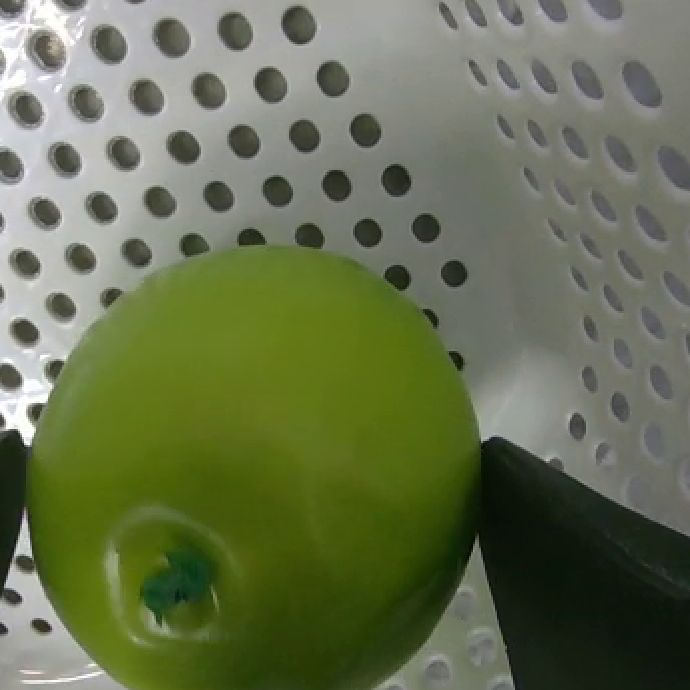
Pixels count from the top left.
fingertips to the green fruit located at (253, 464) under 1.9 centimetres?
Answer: no
